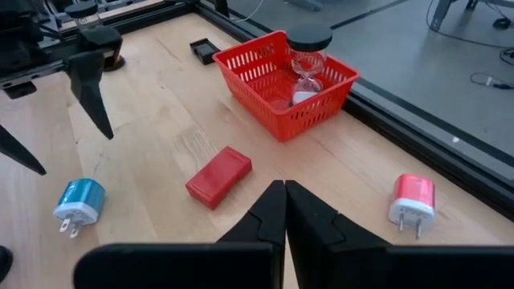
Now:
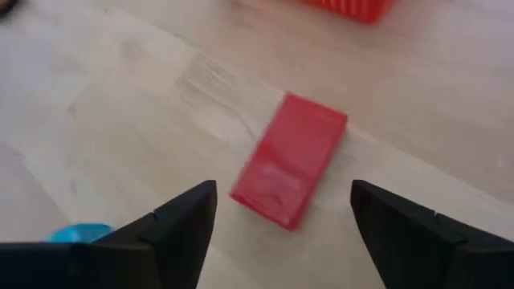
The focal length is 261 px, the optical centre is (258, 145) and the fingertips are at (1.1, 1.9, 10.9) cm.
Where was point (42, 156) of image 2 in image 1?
[88, 148]
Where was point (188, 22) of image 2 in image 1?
[198, 108]
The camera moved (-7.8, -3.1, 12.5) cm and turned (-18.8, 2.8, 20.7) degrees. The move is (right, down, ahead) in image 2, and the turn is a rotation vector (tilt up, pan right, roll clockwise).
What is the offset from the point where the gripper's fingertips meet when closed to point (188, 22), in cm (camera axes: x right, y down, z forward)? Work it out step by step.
Match in image 1: (198, 108)
Lens distortion: small
With the camera's turn undone = (198, 108) rotated by (18.8, -2.8, -20.7) degrees = (152, 44)
Shift in x = 152 - 188 = -36 px
Pixels from centre = 152 - 258 = -106 px
Depth = (focal length * move right - pixels from centre * move ahead) / shift = (261 * (-7.8) - (-106) * 12.5) / (-36) = (-2035.8 - (-1325)) / (-36) = -710.8 / (-36) = 19.7 cm
Right of the camera ≈ -5.3 cm
Down from the camera ≈ -9.5 cm
From the fingertips = (right, down, depth) - fingertips = (-5.3, -9.5, 19.7) - (1.1, 1.9, 10.9) = (-6.4, -11.4, 8.8) cm
If I closed now, would that point be between the fingertips? no
